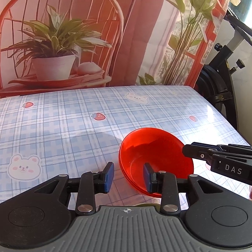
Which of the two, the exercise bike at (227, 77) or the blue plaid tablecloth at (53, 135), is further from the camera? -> the exercise bike
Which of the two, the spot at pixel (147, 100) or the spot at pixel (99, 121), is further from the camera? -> the spot at pixel (147, 100)
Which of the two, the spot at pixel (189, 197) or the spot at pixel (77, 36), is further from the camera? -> the spot at pixel (77, 36)
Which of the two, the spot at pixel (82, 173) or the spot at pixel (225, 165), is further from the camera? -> the spot at pixel (82, 173)
